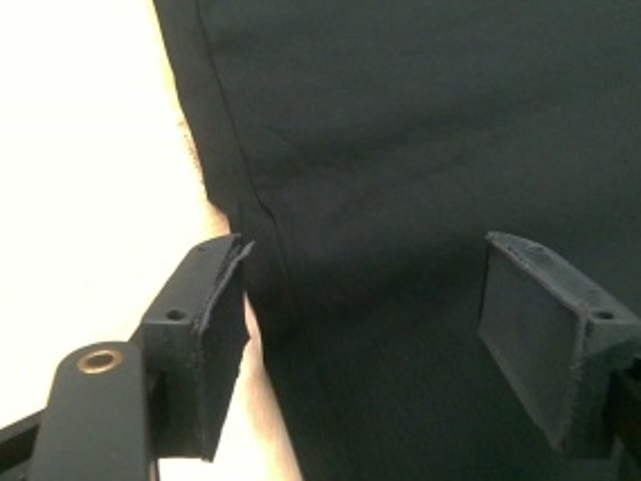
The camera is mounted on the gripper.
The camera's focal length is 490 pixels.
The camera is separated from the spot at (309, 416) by 10.3 centimeters.
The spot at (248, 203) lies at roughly 14.5 centimeters from the camera.
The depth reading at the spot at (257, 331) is 11.6 centimeters.
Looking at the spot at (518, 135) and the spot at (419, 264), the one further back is the spot at (518, 135).
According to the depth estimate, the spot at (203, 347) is 7.3 centimeters from the camera.
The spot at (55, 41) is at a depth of 18.6 centimeters.
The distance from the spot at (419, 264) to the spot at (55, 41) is 16.3 centimeters.
